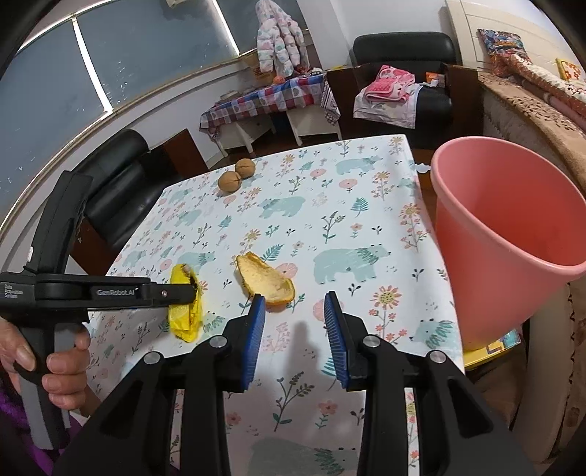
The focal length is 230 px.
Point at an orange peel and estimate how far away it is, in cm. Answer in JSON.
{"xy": [266, 280], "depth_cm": 18.8}
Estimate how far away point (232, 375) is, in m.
0.062
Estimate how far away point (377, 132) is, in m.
1.210
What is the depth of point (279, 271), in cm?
20.7
